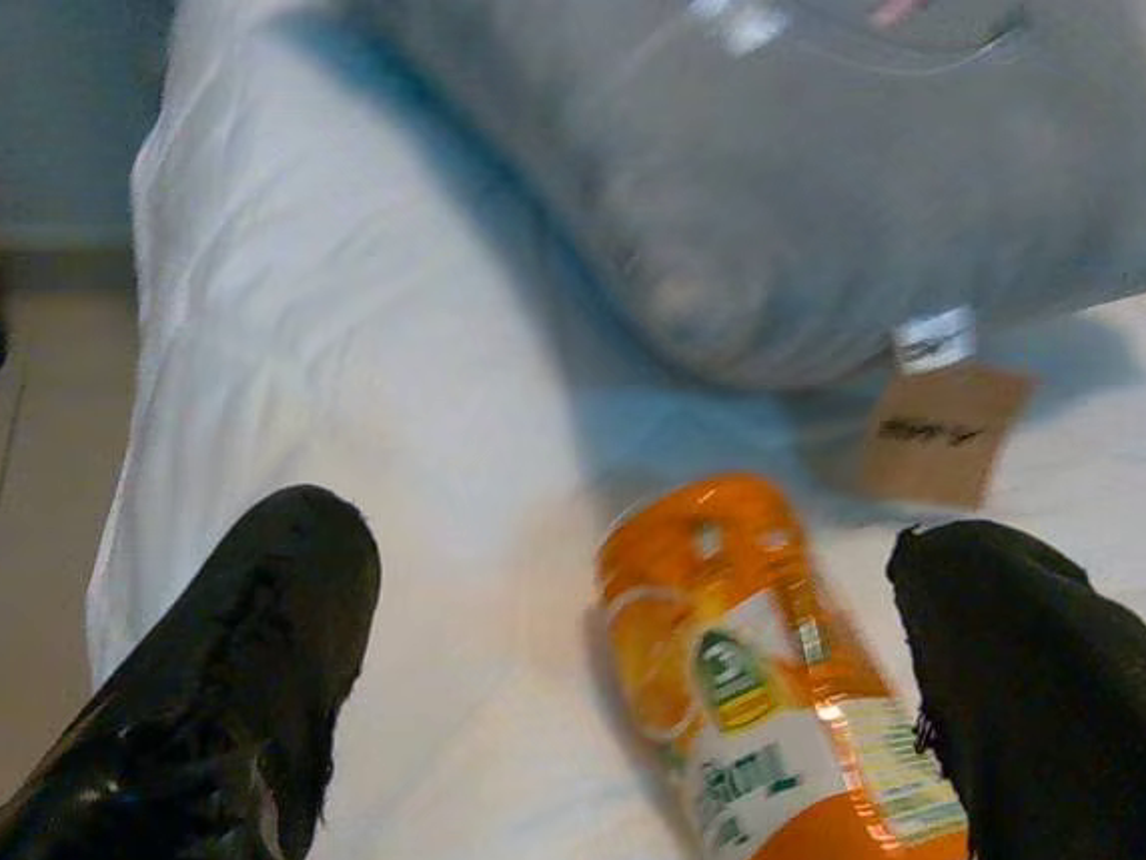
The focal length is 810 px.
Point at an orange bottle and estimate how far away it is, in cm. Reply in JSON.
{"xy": [776, 702], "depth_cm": 17.3}
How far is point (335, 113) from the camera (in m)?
0.401
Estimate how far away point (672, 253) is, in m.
0.214
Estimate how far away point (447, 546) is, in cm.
24.8
